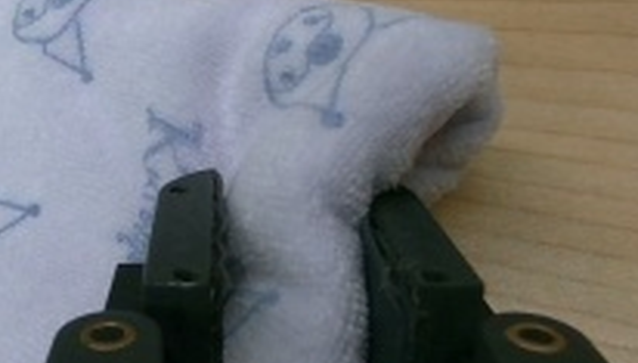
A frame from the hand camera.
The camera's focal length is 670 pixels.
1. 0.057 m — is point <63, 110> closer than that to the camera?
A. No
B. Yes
A. No
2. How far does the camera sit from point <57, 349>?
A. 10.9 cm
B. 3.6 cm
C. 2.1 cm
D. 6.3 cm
D. 6.3 cm
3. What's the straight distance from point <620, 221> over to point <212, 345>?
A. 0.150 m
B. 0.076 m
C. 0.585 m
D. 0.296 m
B. 0.076 m
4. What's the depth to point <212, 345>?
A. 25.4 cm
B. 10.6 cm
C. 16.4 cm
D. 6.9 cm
D. 6.9 cm
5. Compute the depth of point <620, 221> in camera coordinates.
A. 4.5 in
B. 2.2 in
A. 4.5 in
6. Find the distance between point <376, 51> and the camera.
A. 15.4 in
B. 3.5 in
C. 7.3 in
B. 3.5 in
